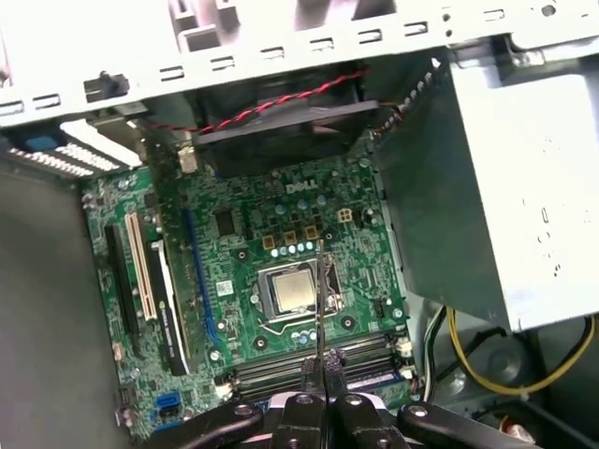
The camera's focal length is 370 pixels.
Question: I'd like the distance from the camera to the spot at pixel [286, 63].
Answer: ~16.0 centimeters.

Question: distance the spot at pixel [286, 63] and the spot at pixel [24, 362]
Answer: ~21.8 centimeters.

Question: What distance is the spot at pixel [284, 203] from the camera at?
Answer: ~31.5 centimeters.

